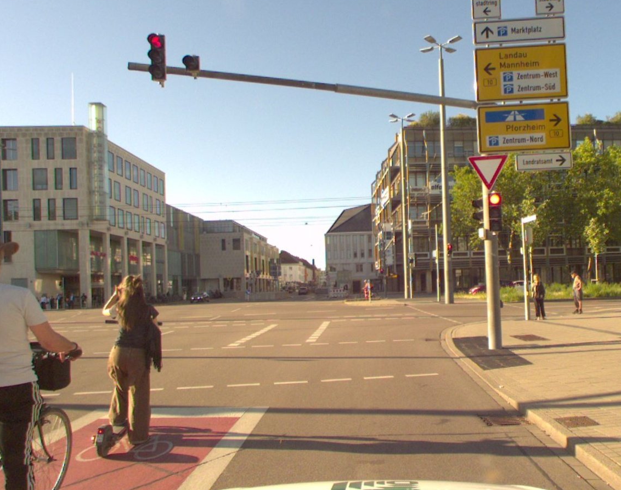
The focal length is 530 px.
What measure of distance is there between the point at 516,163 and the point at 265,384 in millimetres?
6884

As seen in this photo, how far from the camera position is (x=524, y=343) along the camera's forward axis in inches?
442

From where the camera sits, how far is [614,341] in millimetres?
10503

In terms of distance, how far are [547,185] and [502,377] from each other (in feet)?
209

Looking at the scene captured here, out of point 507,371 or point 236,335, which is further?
point 236,335

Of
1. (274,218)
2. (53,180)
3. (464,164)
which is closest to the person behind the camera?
(464,164)

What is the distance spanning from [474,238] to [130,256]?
4697cm

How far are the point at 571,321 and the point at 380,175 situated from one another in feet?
206

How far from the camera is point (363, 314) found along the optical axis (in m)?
22.8

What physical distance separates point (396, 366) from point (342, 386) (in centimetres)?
179

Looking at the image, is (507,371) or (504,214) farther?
(504,214)

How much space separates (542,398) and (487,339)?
21.5ft

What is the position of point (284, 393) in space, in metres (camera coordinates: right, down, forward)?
(-0.33, 2.04, 7.32)

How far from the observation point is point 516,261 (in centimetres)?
6528

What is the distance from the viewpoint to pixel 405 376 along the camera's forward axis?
8.19m

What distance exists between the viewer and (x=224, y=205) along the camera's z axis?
3493 centimetres

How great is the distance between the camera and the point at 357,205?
37.5 metres

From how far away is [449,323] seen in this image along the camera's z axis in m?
17.7

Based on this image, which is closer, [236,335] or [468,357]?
[468,357]

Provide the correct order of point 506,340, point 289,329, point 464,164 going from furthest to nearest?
point 289,329 > point 506,340 > point 464,164

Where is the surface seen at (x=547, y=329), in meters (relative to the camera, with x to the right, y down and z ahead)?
(6.52, 2.28, 13.89)

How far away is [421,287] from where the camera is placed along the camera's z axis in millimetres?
73107

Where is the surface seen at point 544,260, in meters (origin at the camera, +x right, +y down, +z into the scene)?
(29.91, 2.01, 64.88)
